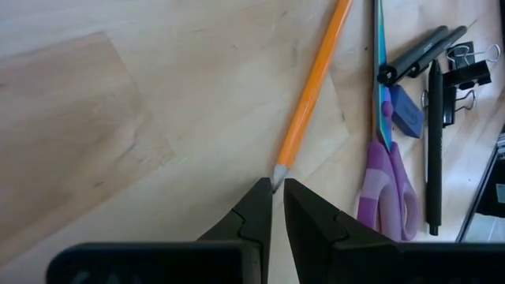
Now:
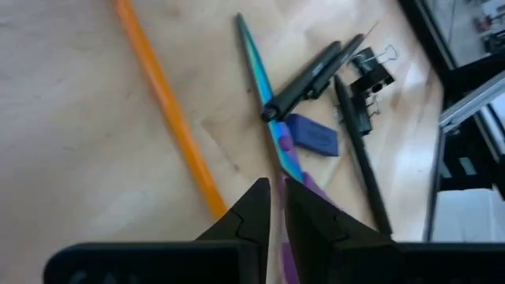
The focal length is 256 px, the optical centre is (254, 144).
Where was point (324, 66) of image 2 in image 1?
[431, 47]
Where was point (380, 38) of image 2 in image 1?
[475, 37]
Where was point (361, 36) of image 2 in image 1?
[464, 29]
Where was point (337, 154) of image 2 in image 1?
[418, 135]
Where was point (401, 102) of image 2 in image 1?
[474, 110]
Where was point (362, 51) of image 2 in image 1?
[465, 44]
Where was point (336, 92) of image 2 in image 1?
[429, 78]
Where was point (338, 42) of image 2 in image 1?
[446, 28]
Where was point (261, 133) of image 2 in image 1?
[367, 92]
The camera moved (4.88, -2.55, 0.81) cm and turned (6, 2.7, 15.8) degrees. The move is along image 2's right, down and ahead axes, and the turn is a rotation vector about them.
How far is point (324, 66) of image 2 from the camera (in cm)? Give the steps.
In image 1: (431, 47)
Lens distortion: small
Corrected for the turn = (431, 47) rotated by (-6, -2.7, -15.8) degrees = (380, 39)
Shift in x = 380 - 324 = 56 px
Pixels from centre = 380 - 254 = 126 px
Depth = (focal length * move right - pixels from centre * move ahead) / shift = (256 * 4.88 - 126 * 0.81) / 56 = (1249.28 - 102.06) / 56 = 1147.22 / 56 = 20.5 cm
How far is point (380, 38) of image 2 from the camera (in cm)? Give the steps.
In image 1: (475, 37)
Lens distortion: small
Corrected for the turn = (475, 37) rotated by (-6, -2.7, -15.8) degrees = (415, 21)
Shift in x = 415 - 380 = 35 px
Pixels from centre = 415 - 254 = 161 px
Depth = (focal length * move right - pixels from centre * move ahead) / shift = (256 * 4.88 - 161 * 0.81) / 35 = (1249.28 - 130.41) / 35 = 1118.87 / 35 = 32.0 cm
